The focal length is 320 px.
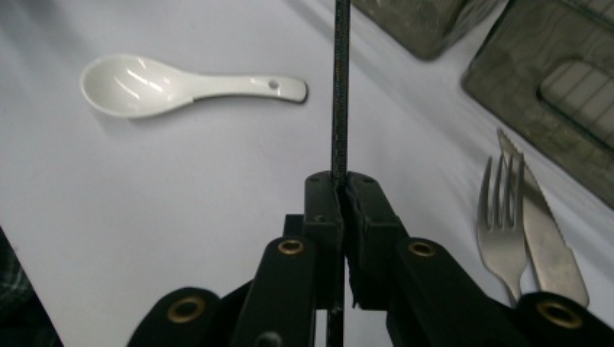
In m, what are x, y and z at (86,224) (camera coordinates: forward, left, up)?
(0.185, 0.130, -0.030)

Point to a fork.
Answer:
(501, 217)

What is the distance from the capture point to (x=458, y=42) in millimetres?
197

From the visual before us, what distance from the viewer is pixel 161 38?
0.721ft

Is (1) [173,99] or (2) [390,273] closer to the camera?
(2) [390,273]

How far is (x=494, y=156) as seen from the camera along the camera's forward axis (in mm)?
174

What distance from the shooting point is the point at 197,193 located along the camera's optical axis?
7.26 inches

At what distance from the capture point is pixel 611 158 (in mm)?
142

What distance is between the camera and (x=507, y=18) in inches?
5.35

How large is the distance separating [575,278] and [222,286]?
0.176 m

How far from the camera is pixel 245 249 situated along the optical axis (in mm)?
172

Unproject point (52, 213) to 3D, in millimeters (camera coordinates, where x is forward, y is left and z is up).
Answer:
(189, 154, -24)

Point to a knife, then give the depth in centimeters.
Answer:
(540,233), 15.9 centimeters

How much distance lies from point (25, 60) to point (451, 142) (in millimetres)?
295

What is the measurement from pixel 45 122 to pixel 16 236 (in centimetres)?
7.5

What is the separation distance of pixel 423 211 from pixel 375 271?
108mm

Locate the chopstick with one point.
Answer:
(341,94)

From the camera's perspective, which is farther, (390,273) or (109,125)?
(109,125)

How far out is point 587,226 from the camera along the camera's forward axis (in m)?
0.160

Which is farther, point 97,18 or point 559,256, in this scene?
point 97,18
